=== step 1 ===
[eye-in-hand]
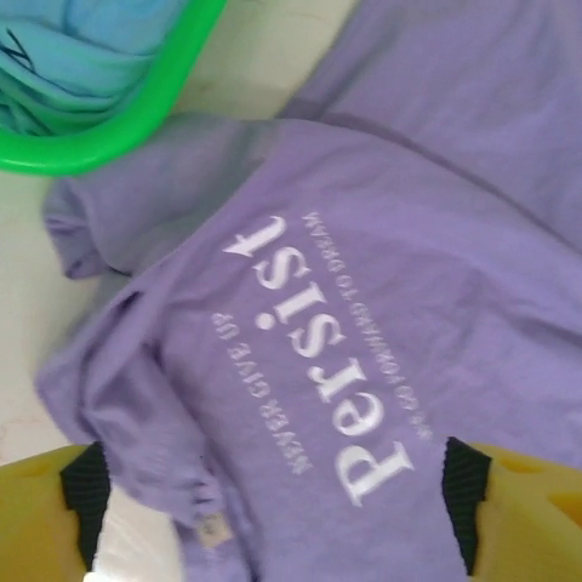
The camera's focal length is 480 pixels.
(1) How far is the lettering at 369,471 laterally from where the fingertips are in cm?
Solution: 6.6 centimetres right
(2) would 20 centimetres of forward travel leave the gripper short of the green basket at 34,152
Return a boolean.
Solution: false
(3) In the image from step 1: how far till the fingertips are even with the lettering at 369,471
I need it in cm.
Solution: 16.4 centimetres
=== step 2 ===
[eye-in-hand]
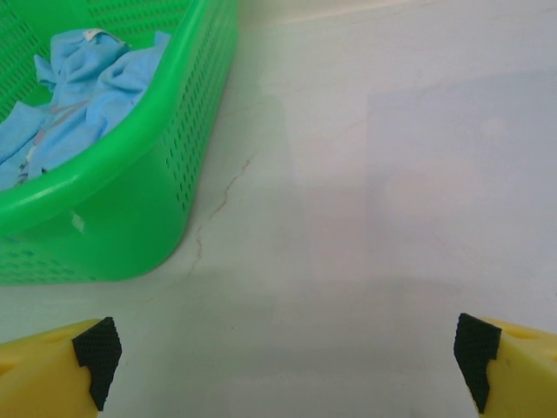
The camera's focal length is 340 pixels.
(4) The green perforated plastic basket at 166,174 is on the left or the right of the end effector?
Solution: left
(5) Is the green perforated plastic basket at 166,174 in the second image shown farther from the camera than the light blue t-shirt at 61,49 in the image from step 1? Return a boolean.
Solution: false
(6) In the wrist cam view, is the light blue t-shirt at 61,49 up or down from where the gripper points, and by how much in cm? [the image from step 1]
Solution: 7.8 centimetres up
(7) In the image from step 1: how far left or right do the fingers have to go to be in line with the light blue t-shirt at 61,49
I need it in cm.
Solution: 10.7 centimetres left
